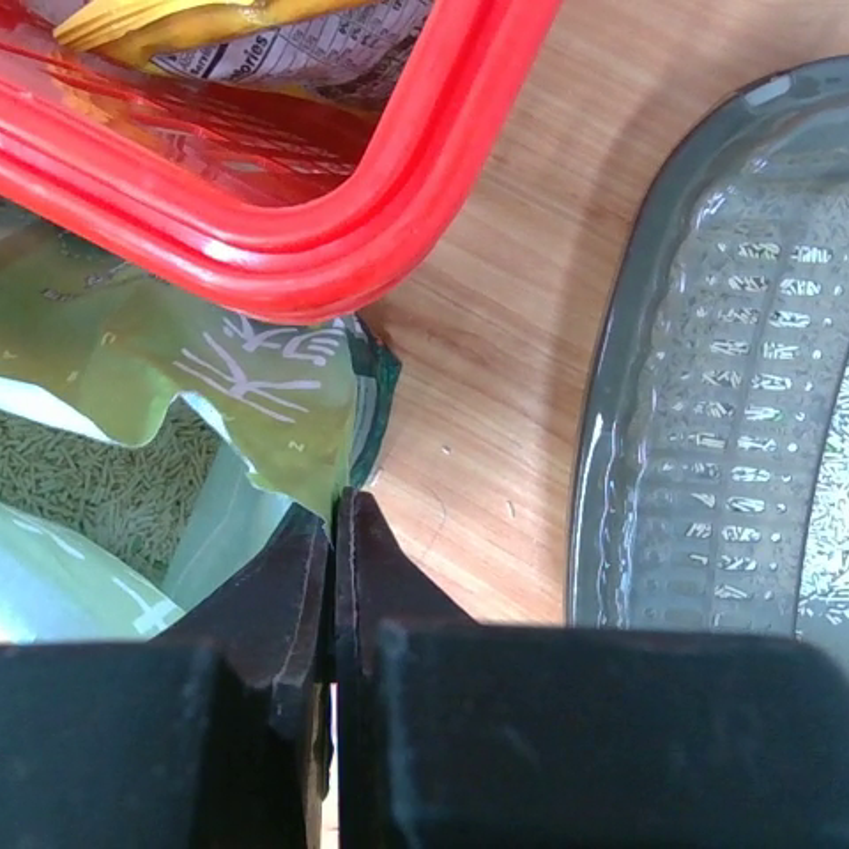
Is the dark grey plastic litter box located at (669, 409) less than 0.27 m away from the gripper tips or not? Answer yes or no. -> yes
